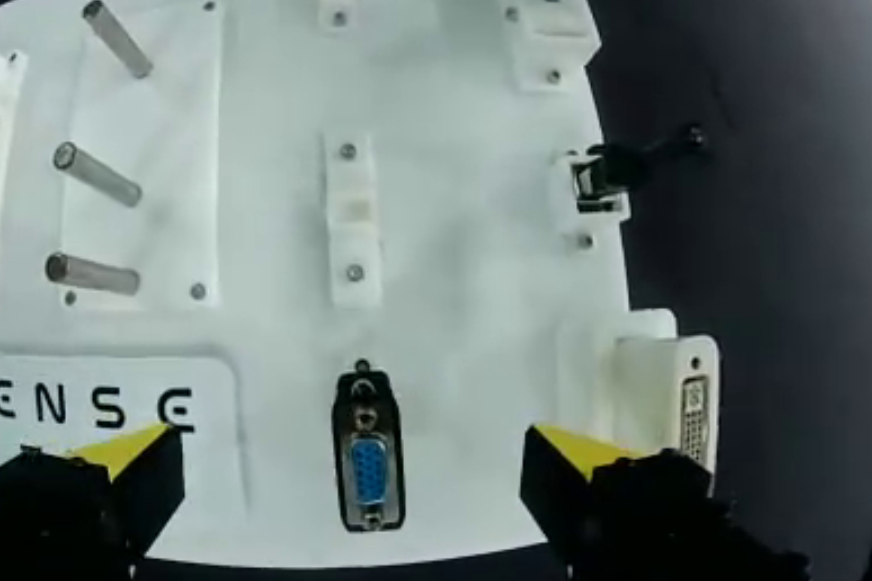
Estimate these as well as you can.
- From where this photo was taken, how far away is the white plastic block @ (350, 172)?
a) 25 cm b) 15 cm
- b)
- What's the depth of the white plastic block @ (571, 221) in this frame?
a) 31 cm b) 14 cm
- b)
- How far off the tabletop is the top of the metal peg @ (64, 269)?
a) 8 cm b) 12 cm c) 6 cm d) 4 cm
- c)
